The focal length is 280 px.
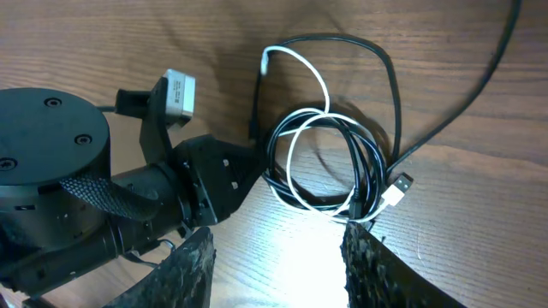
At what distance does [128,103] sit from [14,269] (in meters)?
0.14

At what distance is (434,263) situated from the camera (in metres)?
0.24

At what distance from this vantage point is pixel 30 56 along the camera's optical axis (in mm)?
484

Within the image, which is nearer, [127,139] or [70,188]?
[70,188]

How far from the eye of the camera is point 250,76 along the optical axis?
11.87 inches

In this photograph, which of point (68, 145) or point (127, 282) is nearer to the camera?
point (68, 145)

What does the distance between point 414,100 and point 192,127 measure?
0.24 meters

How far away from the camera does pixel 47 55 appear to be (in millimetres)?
462

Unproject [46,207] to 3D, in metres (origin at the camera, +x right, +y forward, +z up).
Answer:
(-0.095, 0.116, -0.023)

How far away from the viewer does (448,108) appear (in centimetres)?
22.6

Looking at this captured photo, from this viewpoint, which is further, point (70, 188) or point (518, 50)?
point (518, 50)

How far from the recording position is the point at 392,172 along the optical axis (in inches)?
9.78

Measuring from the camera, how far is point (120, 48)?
38.5cm

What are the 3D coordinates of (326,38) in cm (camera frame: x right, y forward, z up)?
(5.2, 26.2, 10.8)

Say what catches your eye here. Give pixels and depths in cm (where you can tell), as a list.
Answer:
- white plug (396, 190): 24.4 cm
- black cable (393, 82)
- white cable (318, 81)

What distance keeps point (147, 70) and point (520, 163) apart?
404mm

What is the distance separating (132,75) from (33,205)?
1.018 feet

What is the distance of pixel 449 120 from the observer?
8.91 inches
